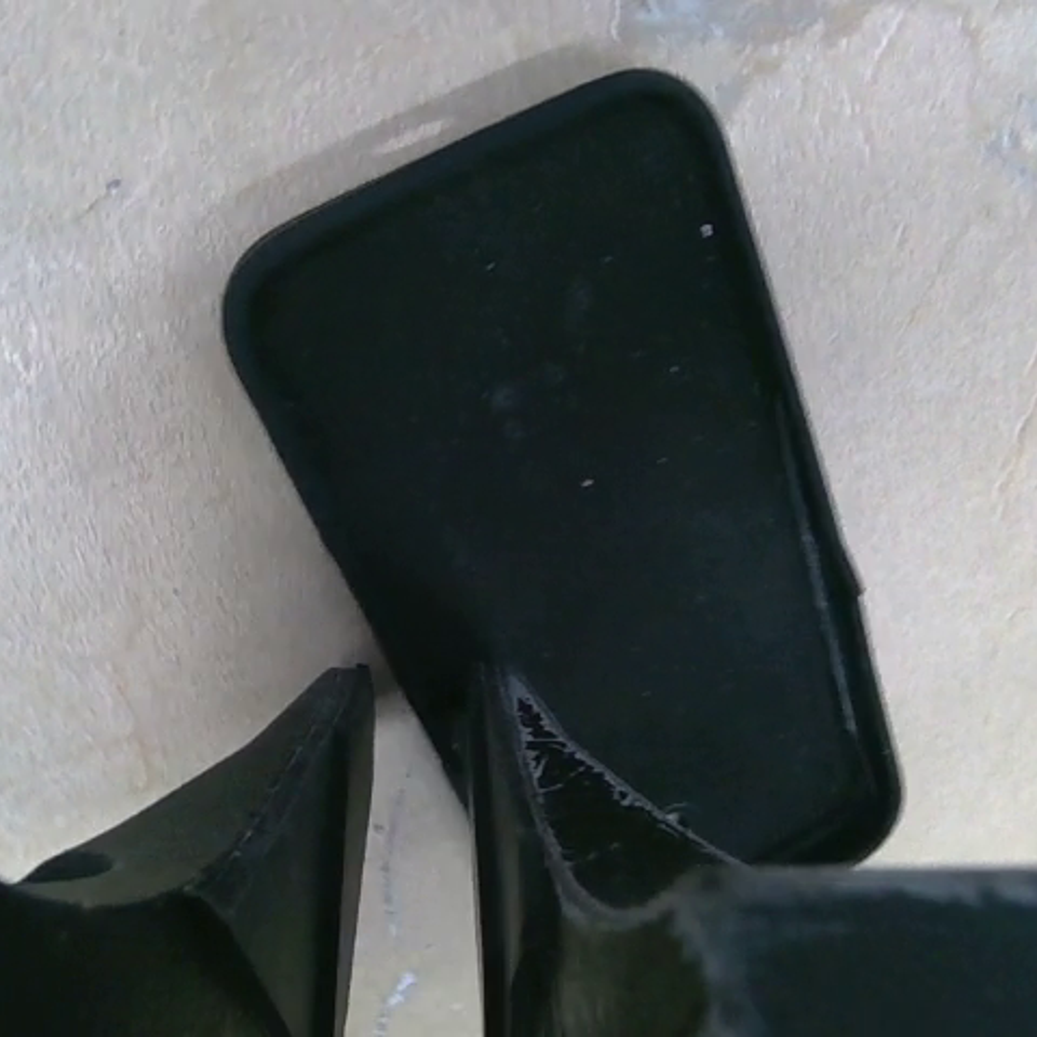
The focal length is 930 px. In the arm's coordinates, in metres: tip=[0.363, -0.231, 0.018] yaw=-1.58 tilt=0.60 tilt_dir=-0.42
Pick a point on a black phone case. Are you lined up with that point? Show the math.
Black phone case: at (500, 325)
Spot straight below the gripper: (417, 673)
Offset right in the picture ≈ 0.013 m
Offset up in the picture ≈ 0.056 m
Picture right, in the arm's axes = (cos(yaw), sin(yaw)) = (cos(-1.58), sin(-1.58)) = (-0.009, -1.000)
Picture up, in the arm's axes = (-sin(yaw), cos(yaw)) = (1.000, -0.009)
Move = offset right · picture right + offset up · picture up = 0.013 · (-0.009, -1.000) + 0.056 · (1.000, -0.009) = (0.056, -0.014) m
New position = tip + move = (0.363, -0.231) + (0.056, -0.014) = (0.419, -0.245) m
Length of the move = √(0.056² + (-0.014)²) = 0.058 m
Lined up (within 0.02 m)? 0.058 ≥ 0.02, so no
